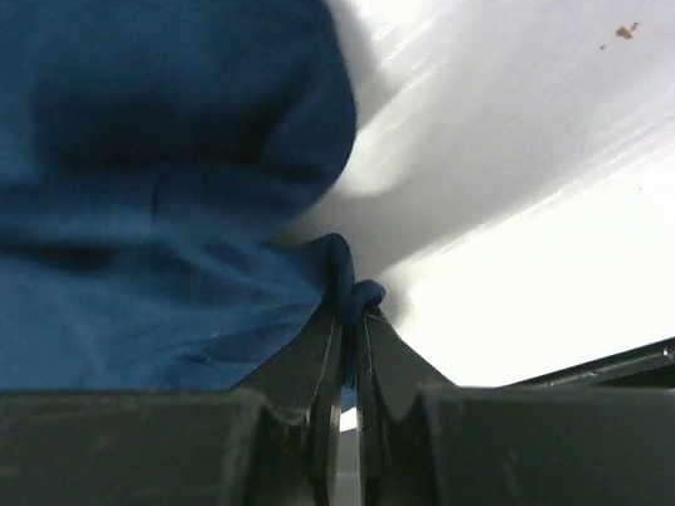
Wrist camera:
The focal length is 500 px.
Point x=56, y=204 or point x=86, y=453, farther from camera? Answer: Point x=56, y=204
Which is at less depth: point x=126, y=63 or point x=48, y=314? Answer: Point x=126, y=63
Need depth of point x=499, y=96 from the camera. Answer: Around 96 millimeters
